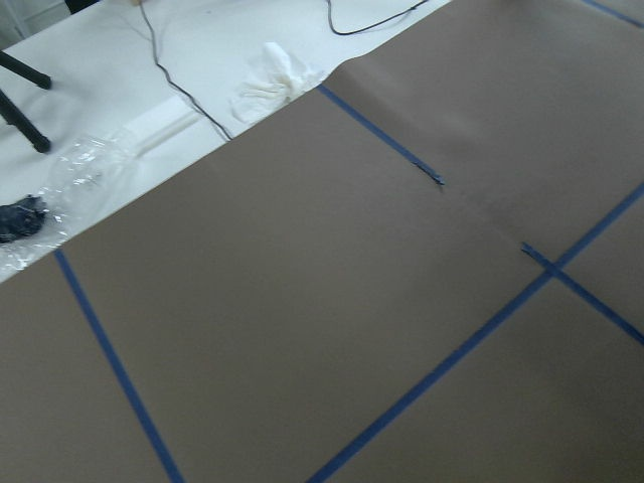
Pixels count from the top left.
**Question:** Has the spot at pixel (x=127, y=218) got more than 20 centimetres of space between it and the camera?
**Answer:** yes

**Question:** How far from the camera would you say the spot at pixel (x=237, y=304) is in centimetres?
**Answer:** 49.6

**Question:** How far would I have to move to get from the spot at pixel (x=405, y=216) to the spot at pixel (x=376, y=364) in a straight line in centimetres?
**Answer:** 17.3

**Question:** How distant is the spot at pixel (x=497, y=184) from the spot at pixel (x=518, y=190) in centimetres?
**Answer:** 2.4

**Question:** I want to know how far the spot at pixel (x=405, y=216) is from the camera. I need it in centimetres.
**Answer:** 52.9

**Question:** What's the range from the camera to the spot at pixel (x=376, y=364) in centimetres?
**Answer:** 44.7

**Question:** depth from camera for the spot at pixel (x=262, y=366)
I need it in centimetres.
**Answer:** 45.9

